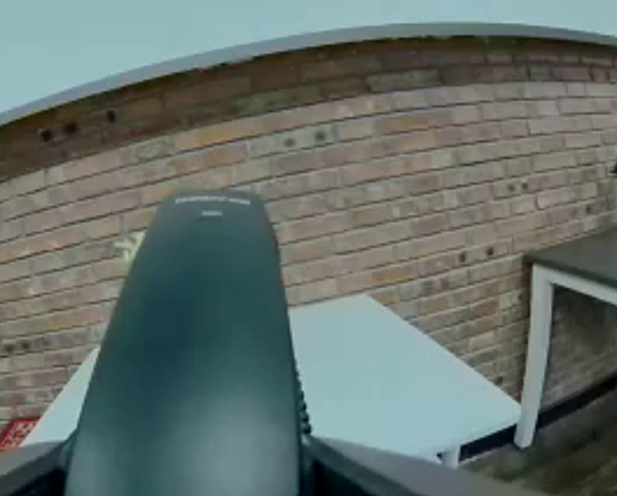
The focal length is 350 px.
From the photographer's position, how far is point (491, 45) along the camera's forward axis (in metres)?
1.006

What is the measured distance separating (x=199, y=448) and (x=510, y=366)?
4.577 feet

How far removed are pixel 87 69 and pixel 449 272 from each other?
1.097m

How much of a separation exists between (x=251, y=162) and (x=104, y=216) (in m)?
0.411

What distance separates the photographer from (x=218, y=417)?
80 mm

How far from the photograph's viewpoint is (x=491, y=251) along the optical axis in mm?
1099

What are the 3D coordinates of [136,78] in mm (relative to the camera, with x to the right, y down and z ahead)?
(-377, -404, 707)

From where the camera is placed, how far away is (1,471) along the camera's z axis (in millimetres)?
53

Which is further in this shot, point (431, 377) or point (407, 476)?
point (431, 377)

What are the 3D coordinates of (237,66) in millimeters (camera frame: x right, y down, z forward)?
(-161, -464, 837)

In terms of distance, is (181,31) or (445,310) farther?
(445,310)

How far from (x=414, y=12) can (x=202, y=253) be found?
932 mm

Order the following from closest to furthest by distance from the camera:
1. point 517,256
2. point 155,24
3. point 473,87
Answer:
point 155,24, point 473,87, point 517,256

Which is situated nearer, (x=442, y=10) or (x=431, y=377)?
(x=431, y=377)

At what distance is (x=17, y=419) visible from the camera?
80.1 cm

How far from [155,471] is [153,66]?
82.0cm

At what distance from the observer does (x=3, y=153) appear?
2.286 ft

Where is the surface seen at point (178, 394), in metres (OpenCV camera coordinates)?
(-0.033, 0.040, 0.085)

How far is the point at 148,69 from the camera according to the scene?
686 millimetres

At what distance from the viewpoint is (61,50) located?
0.602 metres

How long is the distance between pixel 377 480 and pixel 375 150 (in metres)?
0.950

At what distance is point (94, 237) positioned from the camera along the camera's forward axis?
0.803 meters

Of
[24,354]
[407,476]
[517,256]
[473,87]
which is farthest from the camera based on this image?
[517,256]
